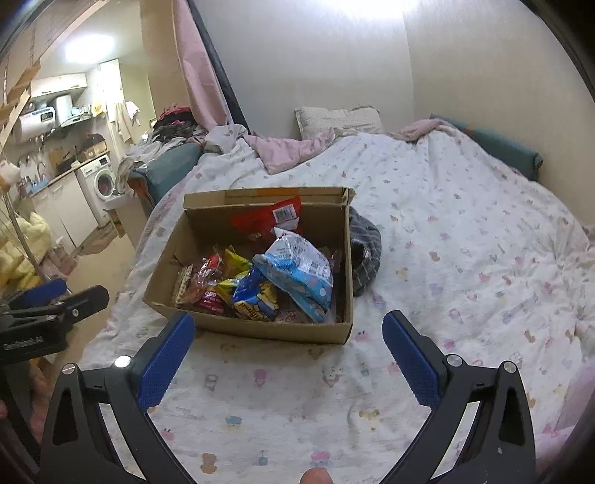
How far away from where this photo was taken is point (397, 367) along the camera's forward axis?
9.23 inches

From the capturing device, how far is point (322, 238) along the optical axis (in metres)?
0.388

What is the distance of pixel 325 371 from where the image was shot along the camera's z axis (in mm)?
255

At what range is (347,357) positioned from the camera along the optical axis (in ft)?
0.873

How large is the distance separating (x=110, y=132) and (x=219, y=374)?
3251mm

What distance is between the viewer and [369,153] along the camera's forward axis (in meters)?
0.808

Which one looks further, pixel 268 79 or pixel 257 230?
pixel 268 79

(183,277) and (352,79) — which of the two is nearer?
(183,277)

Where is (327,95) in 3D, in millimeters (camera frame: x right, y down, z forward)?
(289, -1127, 1409)

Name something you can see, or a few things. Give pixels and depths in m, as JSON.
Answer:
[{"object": "striped cloth", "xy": [366, 250], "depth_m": 0.349}, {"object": "red bag", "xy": [268, 220], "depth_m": 0.335}]

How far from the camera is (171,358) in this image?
0.083m

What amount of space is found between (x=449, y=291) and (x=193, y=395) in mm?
408

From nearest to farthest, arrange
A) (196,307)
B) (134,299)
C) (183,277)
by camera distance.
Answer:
(196,307), (183,277), (134,299)

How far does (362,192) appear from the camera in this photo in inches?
23.91

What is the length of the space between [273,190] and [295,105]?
4.291ft

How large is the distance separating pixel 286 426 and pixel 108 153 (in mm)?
3322

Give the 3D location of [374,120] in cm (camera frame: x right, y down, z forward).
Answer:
(61.5, -89.9, 136.6)

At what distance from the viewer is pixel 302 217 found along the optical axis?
357 mm
